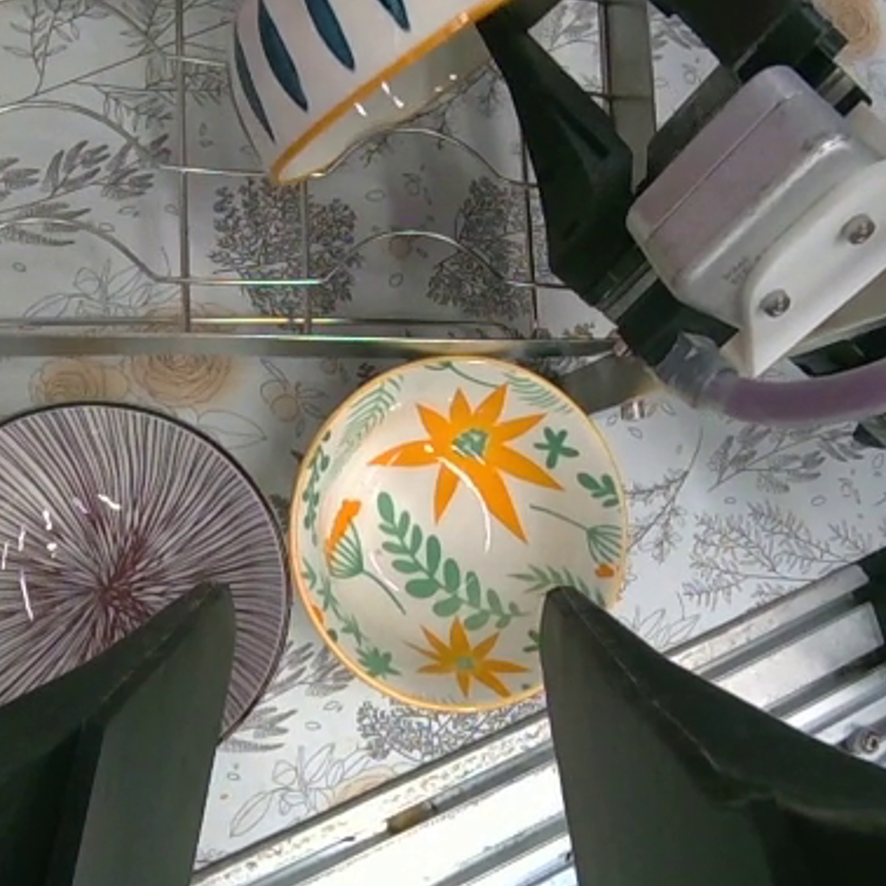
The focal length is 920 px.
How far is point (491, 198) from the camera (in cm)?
38.1
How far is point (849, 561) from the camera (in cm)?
42.1
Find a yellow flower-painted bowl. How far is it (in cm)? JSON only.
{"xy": [460, 495], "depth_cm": 35.7}
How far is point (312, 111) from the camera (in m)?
0.229
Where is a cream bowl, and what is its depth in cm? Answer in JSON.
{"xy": [362, 8], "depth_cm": 21.4}
